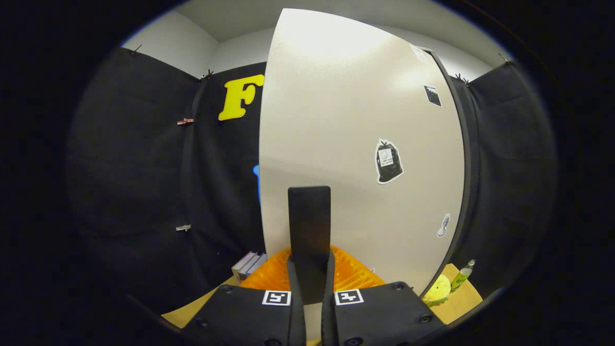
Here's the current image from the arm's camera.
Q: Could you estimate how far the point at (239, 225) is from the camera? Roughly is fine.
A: Roughly 32 inches.
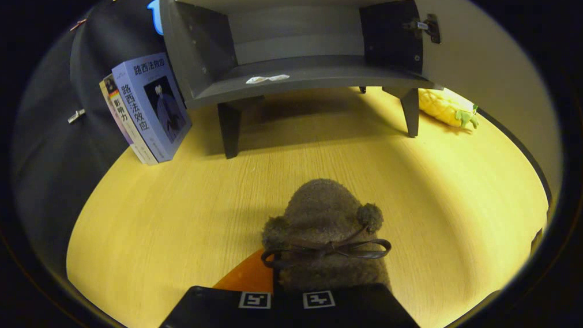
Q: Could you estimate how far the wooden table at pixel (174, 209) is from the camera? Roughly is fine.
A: Roughly 9 inches.
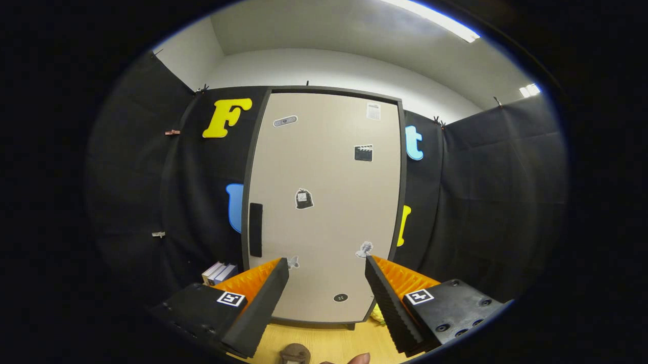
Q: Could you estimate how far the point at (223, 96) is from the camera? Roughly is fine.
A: Roughly 33 inches.
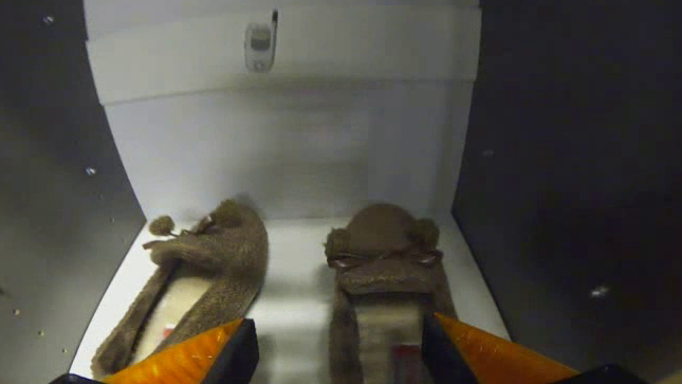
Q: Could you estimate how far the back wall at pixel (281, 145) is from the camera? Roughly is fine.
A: Roughly 12 inches.
